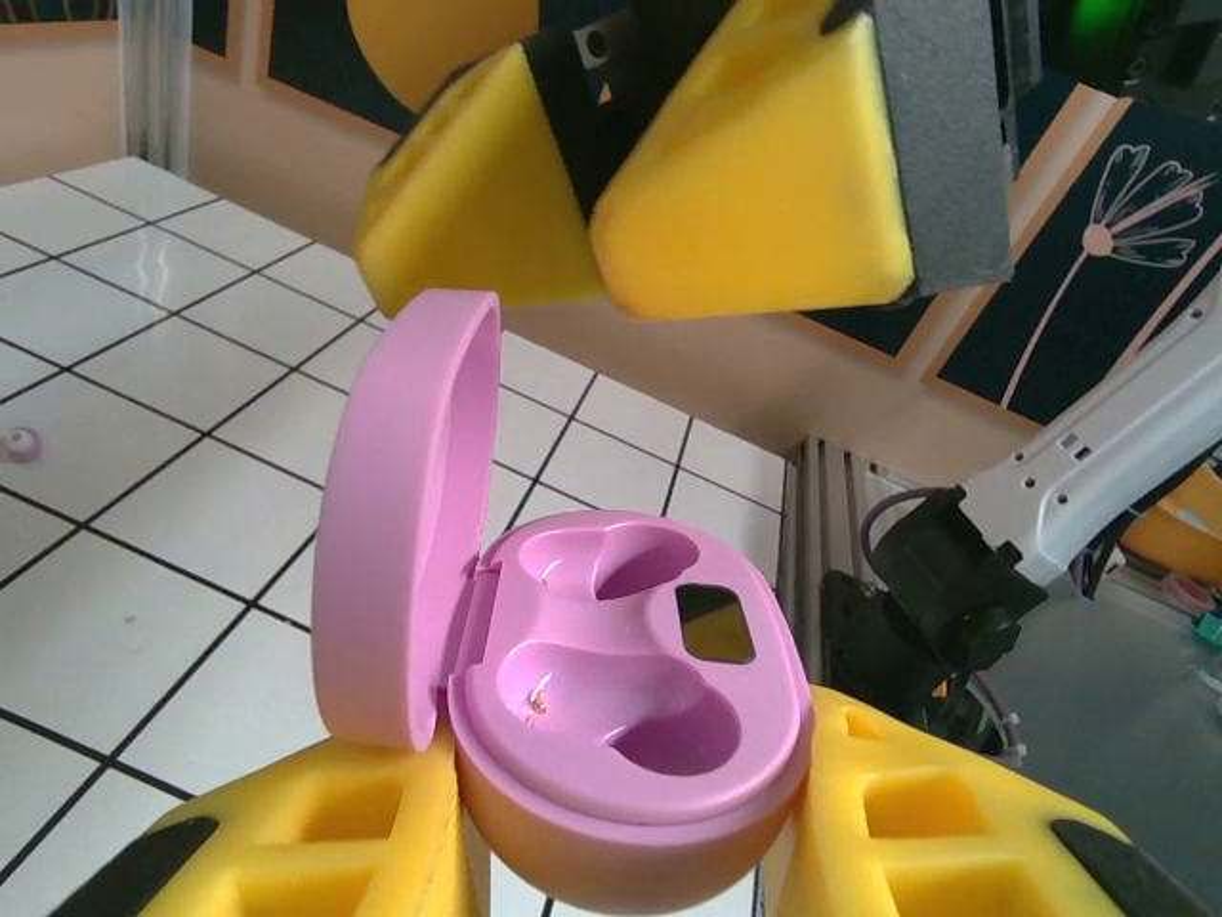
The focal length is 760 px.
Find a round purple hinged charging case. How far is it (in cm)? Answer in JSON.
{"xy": [634, 768], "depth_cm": 6.9}
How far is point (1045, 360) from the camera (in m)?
0.694
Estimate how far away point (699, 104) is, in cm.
9.4
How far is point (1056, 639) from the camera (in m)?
0.654
